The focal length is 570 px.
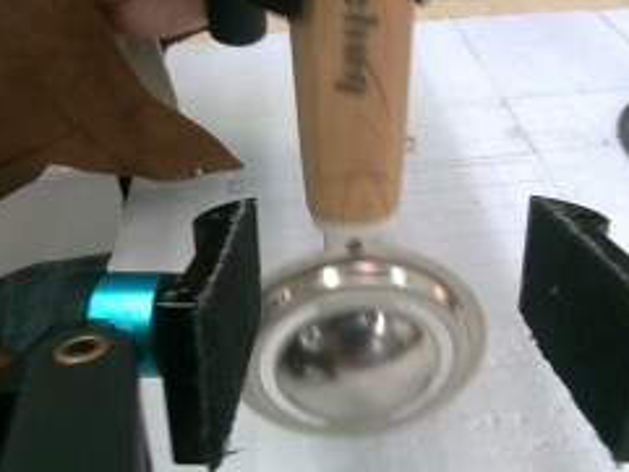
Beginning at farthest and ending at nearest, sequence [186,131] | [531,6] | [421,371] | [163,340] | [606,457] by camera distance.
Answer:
[531,6]
[186,131]
[606,457]
[421,371]
[163,340]

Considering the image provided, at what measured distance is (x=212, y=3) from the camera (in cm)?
21.2

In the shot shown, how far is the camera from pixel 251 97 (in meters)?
0.419

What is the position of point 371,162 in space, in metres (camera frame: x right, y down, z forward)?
(0.012, -0.015, 0.117)

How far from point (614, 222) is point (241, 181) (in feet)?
0.700

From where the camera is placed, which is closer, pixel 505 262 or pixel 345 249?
pixel 345 249

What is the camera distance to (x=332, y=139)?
0.375ft

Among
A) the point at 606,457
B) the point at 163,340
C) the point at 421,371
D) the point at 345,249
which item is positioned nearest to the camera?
the point at 163,340

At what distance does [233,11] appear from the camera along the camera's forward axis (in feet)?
0.701

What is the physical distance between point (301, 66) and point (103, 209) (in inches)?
52.49

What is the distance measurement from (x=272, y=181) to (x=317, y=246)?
0.207 ft

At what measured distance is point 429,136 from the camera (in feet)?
1.215

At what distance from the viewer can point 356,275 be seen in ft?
0.442

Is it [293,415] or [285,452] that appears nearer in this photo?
[293,415]

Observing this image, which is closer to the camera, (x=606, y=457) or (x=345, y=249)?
(x=345, y=249)

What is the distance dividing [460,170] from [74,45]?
8.72 inches

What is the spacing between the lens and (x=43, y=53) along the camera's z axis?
224 millimetres

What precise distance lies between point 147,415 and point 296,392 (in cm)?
10.6

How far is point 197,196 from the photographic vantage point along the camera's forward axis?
1.108 ft

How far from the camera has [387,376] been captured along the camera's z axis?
0.154 metres

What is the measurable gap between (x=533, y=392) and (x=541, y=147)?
7.15 inches

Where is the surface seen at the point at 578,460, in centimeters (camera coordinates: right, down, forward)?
(9.9, 8.4, 21.1)

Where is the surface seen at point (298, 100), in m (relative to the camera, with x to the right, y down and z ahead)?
(-0.003, -0.028, 0.115)
